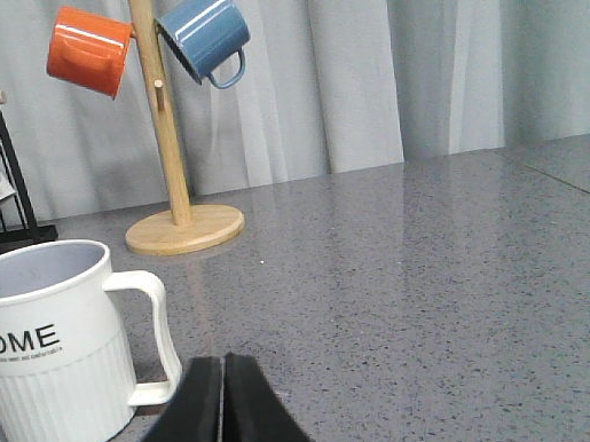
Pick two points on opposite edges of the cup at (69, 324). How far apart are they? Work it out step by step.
Actual span ≈ 11.8 cm
Edge pixels: (37, 245), (114, 435)
Span in pixels = sqrt((114 - 37)^2 + (435 - 245)^2) = 205 px
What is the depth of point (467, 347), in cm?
33.7
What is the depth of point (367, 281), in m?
0.442
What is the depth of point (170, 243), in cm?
57.4
